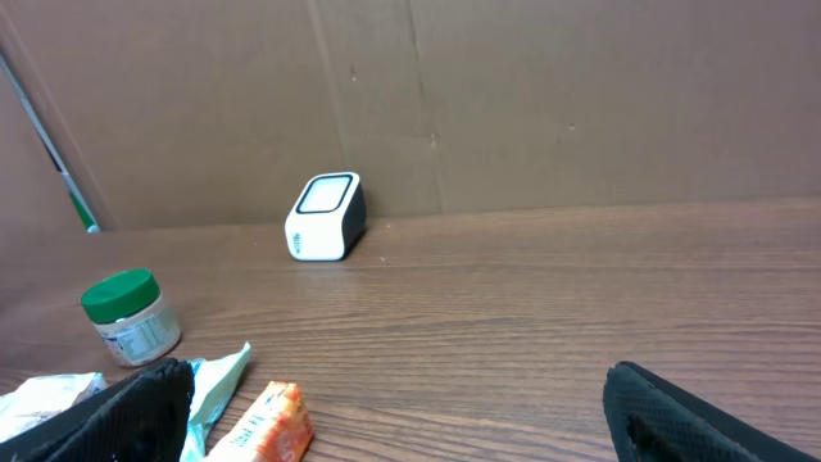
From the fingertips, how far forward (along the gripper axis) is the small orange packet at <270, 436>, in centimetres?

11.4 cm

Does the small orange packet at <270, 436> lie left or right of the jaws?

left

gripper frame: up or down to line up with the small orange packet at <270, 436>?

down

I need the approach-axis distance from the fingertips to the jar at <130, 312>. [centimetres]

26.3 cm

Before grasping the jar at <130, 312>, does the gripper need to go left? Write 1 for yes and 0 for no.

1

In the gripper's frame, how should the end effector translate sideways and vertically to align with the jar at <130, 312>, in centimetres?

27.6 cm left and 17.3 cm down

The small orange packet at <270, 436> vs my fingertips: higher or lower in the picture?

lower

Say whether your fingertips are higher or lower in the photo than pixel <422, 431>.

higher

